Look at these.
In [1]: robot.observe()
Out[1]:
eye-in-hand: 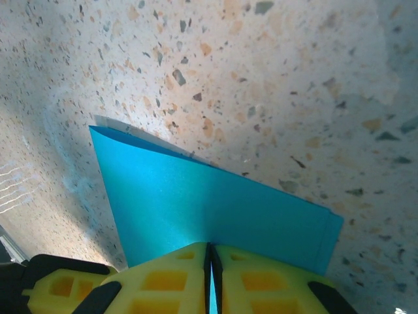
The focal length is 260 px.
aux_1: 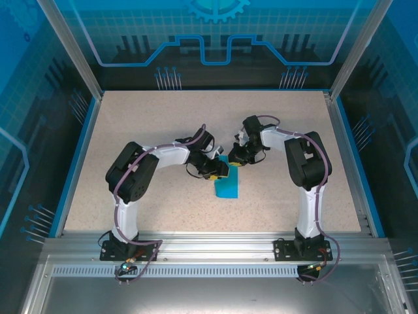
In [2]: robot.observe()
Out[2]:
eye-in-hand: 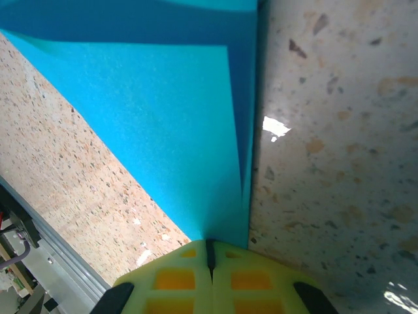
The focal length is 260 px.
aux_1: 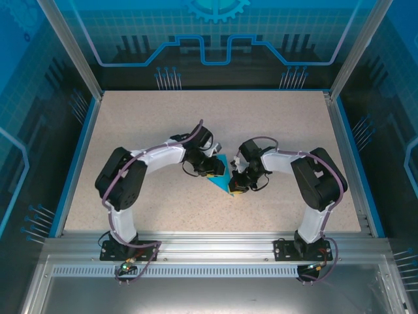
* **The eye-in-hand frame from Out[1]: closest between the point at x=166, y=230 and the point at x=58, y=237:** The point at x=166, y=230
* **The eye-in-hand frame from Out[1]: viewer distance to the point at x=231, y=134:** 2.6 inches
